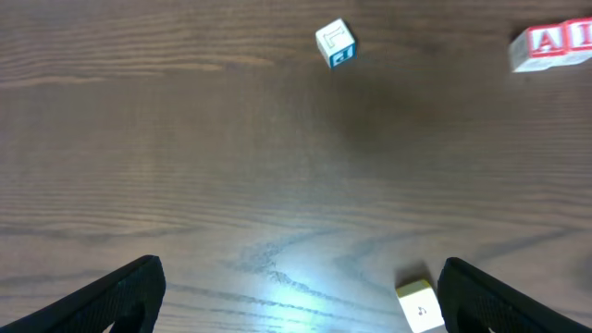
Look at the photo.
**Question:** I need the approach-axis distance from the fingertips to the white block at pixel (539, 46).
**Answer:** about 216 millimetres

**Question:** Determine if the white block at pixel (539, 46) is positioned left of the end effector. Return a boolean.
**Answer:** false

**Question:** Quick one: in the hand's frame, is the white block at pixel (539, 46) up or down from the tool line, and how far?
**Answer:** up by 52 millimetres

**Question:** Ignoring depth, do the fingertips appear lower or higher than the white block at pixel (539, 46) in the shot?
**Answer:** lower

